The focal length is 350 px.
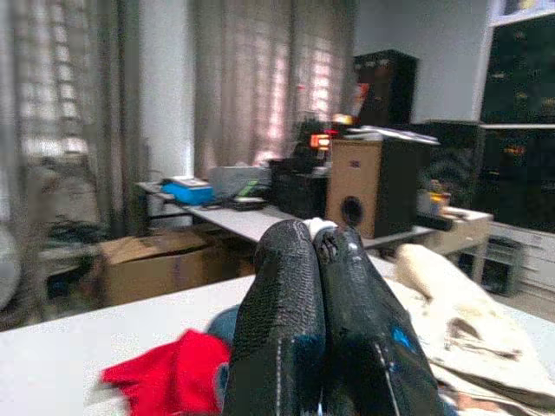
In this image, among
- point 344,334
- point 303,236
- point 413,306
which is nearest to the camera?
point 344,334

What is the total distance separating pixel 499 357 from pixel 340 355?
20.43 inches

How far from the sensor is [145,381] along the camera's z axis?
389 mm

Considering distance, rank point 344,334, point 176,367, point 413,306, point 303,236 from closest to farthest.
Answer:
point 344,334 < point 303,236 < point 176,367 < point 413,306

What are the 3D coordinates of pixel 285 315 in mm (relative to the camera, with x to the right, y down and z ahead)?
(1, 18, 62)

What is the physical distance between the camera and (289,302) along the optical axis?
0.210ft

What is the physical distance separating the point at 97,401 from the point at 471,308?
54.0cm

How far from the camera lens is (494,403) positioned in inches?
15.32

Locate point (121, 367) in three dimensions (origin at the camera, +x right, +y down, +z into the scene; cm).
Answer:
(-18.6, 18.6, 41.9)

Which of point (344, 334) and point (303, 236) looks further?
point (303, 236)

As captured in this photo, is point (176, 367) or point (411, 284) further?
point (411, 284)

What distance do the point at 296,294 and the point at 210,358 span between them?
39.6 centimetres

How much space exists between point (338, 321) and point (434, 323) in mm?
513

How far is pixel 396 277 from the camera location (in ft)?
2.517

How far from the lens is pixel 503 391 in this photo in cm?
40.6

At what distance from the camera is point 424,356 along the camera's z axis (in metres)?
0.064

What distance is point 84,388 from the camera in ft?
1.297

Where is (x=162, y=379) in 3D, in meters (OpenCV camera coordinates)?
(-0.127, 0.185, 0.386)

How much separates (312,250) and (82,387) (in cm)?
43.2

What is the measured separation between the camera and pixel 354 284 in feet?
0.223

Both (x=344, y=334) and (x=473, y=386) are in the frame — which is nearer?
(x=344, y=334)

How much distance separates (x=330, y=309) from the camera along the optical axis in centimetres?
6.6

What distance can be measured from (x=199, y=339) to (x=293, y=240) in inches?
15.86
